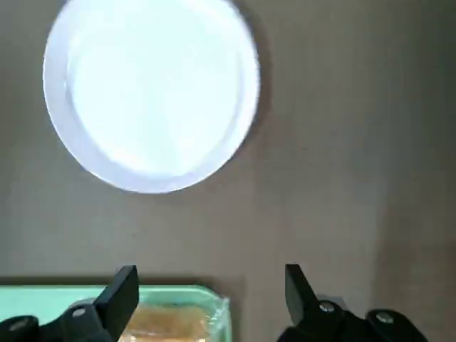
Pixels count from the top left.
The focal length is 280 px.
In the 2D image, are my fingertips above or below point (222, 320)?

above

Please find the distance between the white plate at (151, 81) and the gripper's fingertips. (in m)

0.176m

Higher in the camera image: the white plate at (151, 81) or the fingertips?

the white plate at (151, 81)

